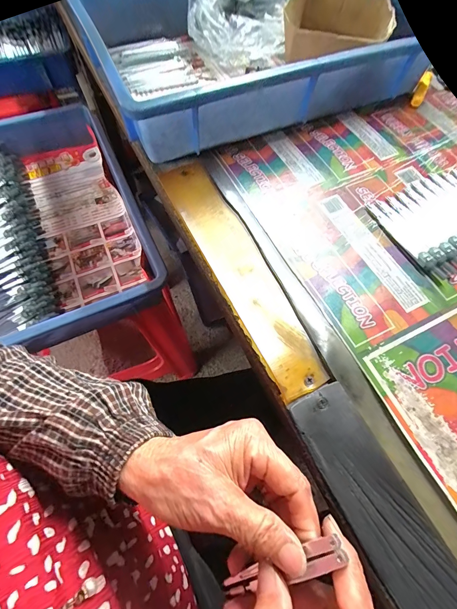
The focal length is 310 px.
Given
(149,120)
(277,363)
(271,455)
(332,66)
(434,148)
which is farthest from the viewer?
(434,148)

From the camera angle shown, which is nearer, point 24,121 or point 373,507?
point 373,507

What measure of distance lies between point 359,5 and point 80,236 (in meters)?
0.547

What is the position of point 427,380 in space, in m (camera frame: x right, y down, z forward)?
(0.169, 0.065, 0.261)

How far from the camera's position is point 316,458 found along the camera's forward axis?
226mm

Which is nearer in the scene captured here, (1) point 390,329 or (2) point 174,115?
(1) point 390,329

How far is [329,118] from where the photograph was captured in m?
0.407

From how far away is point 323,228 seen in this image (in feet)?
1.091

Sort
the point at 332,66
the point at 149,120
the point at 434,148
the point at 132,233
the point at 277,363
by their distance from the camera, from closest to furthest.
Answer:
the point at 277,363 → the point at 149,120 → the point at 332,66 → the point at 434,148 → the point at 132,233

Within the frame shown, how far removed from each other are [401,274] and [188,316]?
74.0 centimetres

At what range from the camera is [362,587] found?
0.505 feet

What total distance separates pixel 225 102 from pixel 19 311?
0.368m

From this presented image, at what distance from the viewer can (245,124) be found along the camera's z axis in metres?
0.363

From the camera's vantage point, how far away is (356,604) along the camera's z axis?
14.9cm

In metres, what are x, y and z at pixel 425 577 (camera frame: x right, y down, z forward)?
(0.127, 0.177, 0.198)

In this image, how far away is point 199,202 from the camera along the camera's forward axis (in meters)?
0.345

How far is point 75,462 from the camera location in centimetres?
19.6

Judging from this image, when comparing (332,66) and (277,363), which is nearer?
(277,363)

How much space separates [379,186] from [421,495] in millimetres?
312

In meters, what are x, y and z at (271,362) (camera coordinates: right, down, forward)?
(0.037, 0.051, 0.266)

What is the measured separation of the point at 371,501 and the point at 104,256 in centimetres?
46.5

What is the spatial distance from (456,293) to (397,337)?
0.274 ft

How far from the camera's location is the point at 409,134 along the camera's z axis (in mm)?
404
